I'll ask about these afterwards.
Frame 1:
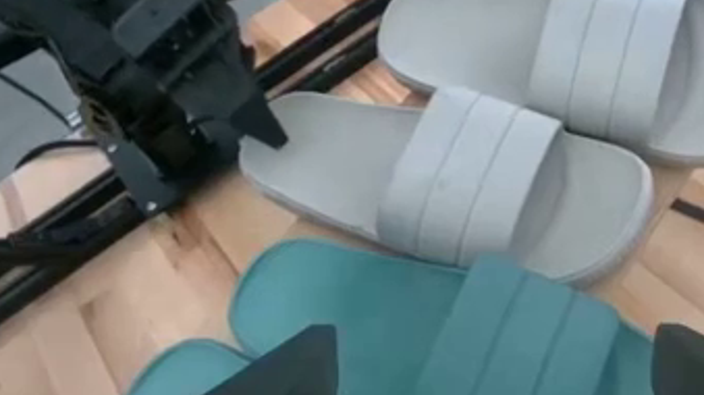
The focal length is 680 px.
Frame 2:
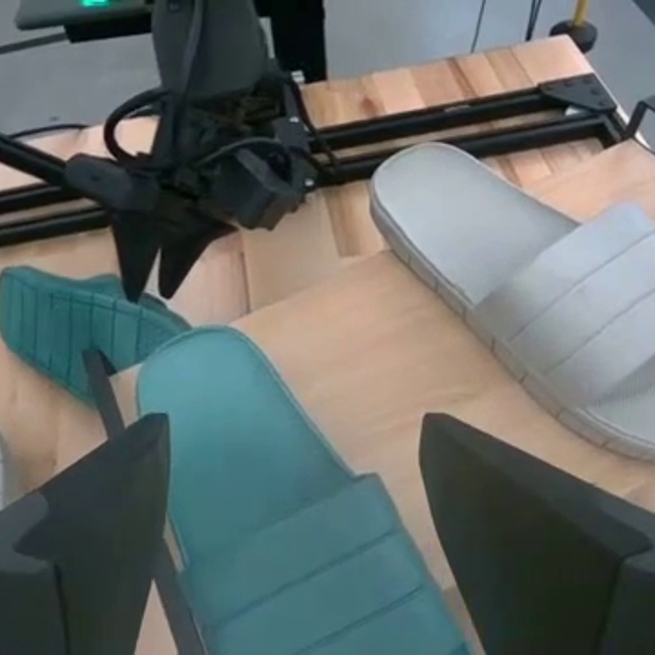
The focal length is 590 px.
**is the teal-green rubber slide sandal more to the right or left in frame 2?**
left

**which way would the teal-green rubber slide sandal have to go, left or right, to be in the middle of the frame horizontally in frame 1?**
left

